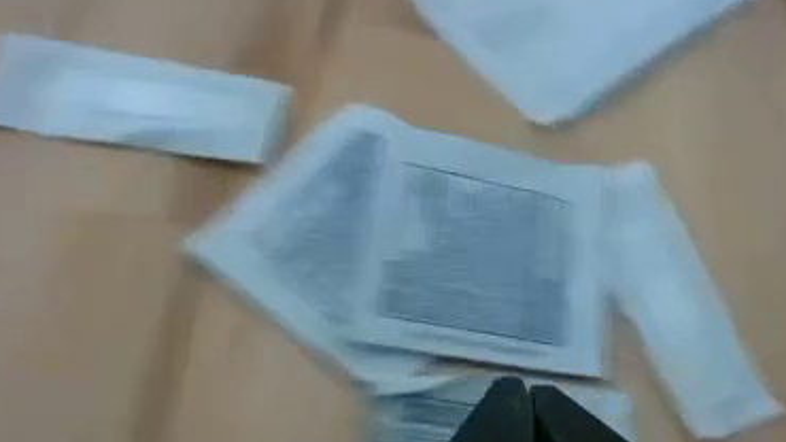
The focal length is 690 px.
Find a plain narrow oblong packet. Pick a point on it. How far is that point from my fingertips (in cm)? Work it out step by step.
Where the fingertips would meet: at (537, 412), depth: about 11.0 cm
Plain narrow oblong packet: at (663, 285), depth: about 14.3 cm
Forward = object depth - fingertip depth = 14.3 - 11.0 = 3.3 cm
Right of the fingertips: about 3.0 cm
Down from the fingertips: about -2.0 cm
Distance = sqrt(forward^2 + right^2 + down^2) = sqrt(3.3^2 + 3.0^2 + (-2.0)^2) = 4.9 cm
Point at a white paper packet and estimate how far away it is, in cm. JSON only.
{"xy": [54, 88], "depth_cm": 14.1}
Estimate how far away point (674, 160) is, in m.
0.16
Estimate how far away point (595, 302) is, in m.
0.14
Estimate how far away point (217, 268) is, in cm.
12.8
